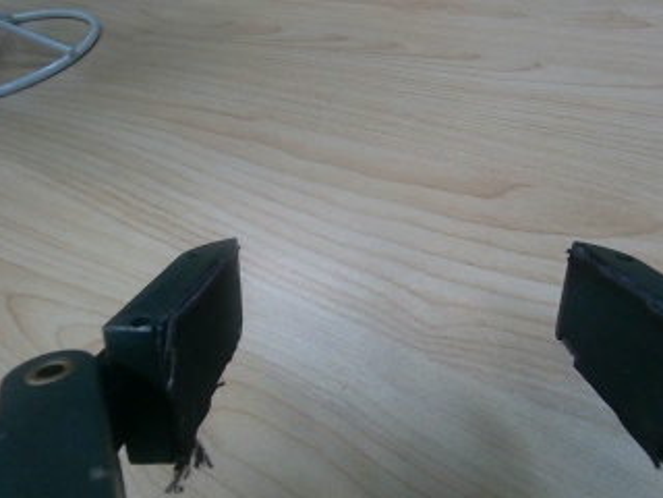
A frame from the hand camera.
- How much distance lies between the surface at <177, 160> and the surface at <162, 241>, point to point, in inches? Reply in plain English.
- Taking depth into account, the surface at <177, 160> and the surface at <162, 241> are 2.1 in apart.
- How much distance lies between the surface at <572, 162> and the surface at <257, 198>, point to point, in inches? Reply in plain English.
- Taking depth into account, the surface at <572, 162> and the surface at <257, 198> are 5.1 in apart.
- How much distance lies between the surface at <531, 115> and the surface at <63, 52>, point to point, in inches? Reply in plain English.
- Taking depth into account, the surface at <531, 115> and the surface at <63, 52> are 11.6 in apart.
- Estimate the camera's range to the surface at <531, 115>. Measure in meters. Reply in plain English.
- In camera coordinates, the surface at <531, 115> has a depth of 0.203 m.
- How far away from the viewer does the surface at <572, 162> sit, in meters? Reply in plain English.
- In camera coordinates, the surface at <572, 162> has a depth of 0.178 m.
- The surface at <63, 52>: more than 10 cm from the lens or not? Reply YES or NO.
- YES.
